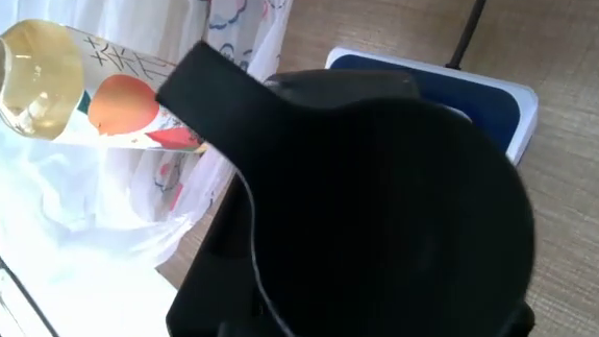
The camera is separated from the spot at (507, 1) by 7.3 inches.
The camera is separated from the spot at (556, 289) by 6.7 inches.
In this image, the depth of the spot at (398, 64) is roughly 5.8 inches.
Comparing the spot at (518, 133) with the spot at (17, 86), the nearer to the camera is the spot at (518, 133).
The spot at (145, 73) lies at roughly 9.0 inches from the camera.
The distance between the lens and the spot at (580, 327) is 6.5 inches.
